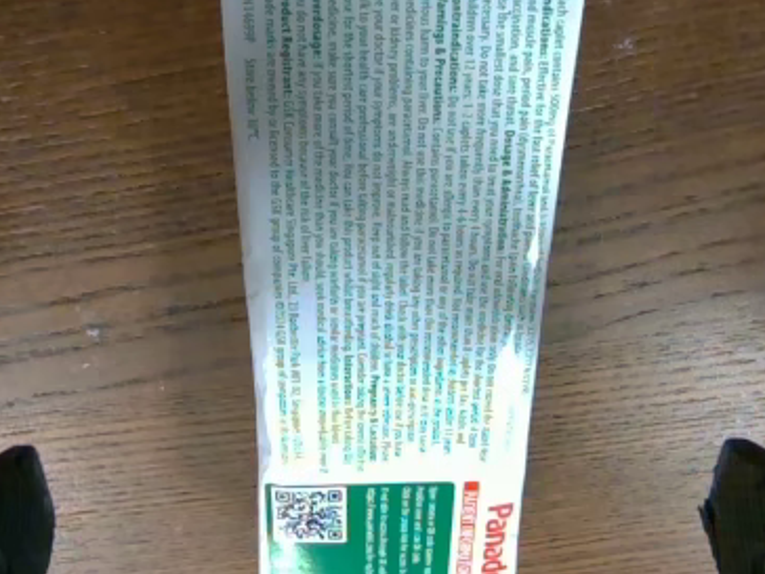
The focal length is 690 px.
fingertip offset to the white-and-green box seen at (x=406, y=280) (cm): right by 0.4, up by 1.9, forward by 2.4
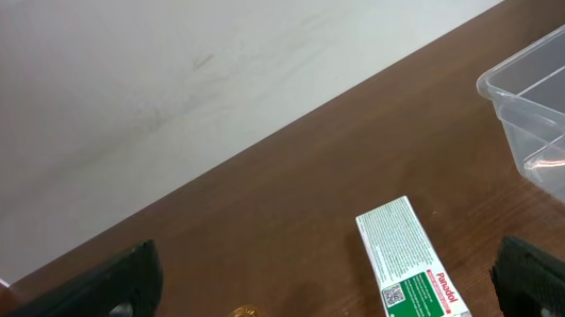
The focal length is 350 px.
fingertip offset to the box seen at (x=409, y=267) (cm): right by 5.7, down by 12.6, forward by 11.2
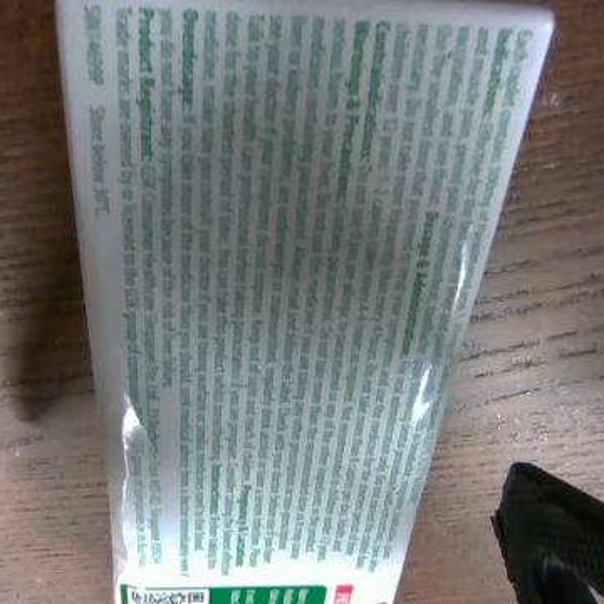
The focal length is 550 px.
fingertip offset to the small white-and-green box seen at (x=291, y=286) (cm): right by 0.7, up by 4.5, back by 1.1
